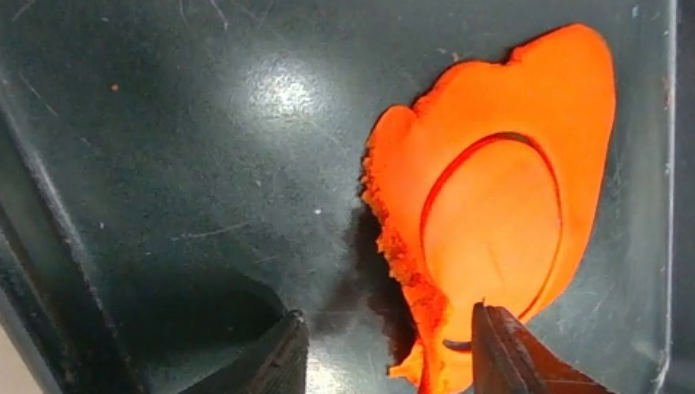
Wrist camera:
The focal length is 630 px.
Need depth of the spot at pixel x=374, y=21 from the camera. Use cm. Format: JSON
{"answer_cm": 14.9}
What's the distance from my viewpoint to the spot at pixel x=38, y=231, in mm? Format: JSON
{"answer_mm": 115}
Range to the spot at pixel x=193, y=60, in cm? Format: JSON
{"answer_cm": 12.7}
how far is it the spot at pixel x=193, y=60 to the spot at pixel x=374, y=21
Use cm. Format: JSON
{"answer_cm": 4.5}
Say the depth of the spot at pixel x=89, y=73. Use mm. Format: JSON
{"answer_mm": 117}
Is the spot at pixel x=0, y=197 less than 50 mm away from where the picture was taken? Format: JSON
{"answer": false}
